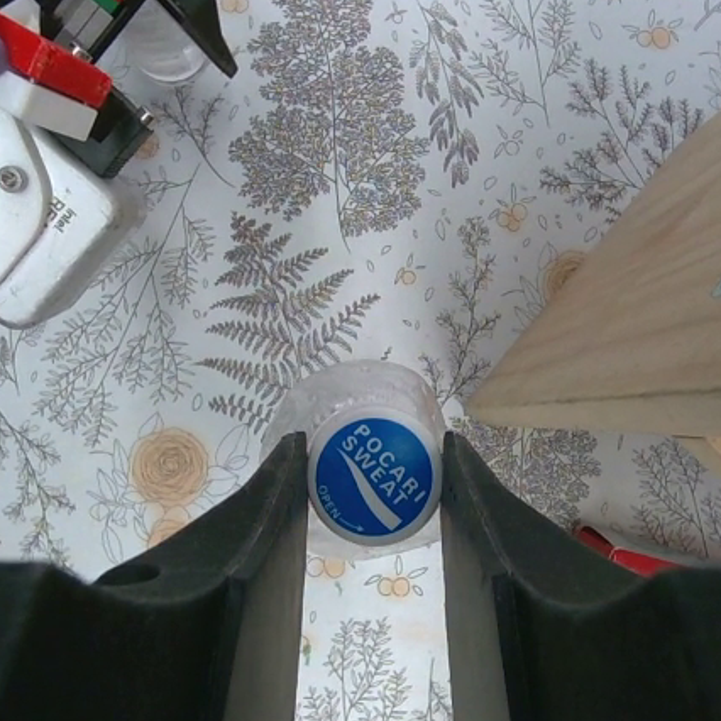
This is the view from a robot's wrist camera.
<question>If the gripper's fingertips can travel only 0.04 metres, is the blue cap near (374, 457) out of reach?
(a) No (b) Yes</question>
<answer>(a) No</answer>
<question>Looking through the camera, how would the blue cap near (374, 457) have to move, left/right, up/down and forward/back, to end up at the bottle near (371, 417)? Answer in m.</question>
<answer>left by 0.001 metres, up by 0.008 metres, back by 0.001 metres</answer>
